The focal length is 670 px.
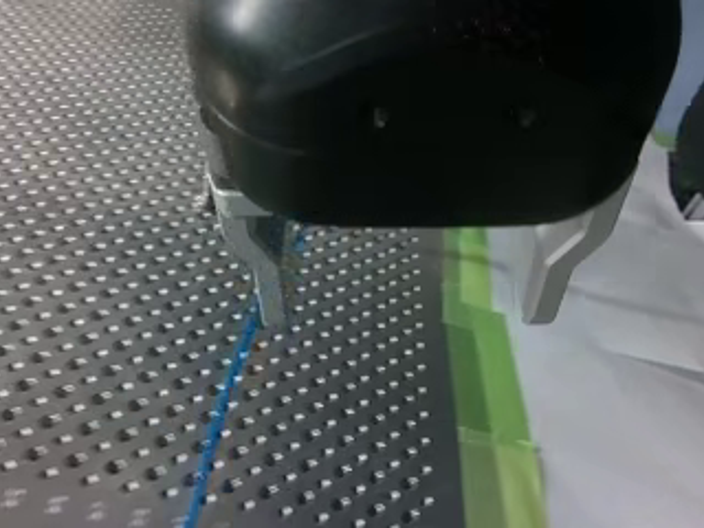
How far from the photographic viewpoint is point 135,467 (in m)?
0.35

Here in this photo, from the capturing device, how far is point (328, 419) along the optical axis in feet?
1.32

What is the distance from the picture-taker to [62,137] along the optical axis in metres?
0.55

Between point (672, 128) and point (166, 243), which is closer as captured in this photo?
point (166, 243)

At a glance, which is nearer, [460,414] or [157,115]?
[460,414]

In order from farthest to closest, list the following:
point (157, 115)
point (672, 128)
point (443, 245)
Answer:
point (672, 128) > point (157, 115) > point (443, 245)

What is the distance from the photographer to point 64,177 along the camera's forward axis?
1.674 ft

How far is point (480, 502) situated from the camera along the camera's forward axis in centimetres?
38.7

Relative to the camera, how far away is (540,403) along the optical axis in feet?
1.52

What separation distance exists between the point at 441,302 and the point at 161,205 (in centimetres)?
22.7

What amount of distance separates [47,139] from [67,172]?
0.150ft

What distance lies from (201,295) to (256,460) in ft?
0.43

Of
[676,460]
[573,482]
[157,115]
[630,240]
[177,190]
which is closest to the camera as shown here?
[573,482]

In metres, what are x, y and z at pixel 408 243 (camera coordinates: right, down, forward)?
(0.047, -0.018, 0.560)

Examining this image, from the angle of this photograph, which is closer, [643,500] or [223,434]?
[223,434]

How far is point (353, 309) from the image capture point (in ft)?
1.58

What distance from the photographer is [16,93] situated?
576 mm

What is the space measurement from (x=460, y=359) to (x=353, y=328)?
3.16 inches

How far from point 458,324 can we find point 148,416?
0.775ft

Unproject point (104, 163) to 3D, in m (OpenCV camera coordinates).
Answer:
(-0.196, -0.079, 0.535)

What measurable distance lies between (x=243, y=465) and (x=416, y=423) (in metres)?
0.11

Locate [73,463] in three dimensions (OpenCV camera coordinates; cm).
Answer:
(-14.2, 10.2, 34.1)

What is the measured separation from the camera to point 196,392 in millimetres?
394
